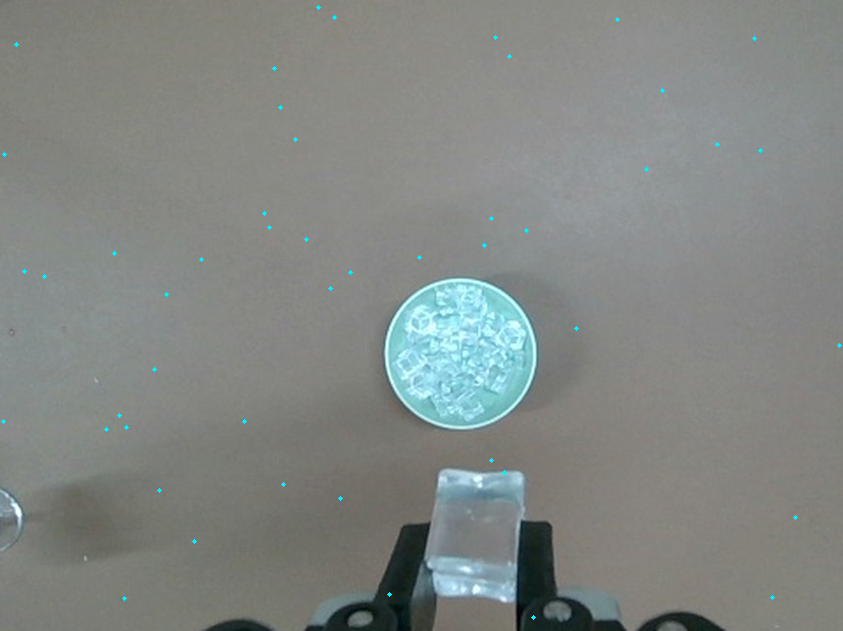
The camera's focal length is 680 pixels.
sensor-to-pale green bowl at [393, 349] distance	60.9 cm
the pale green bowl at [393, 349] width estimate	13.6 cm
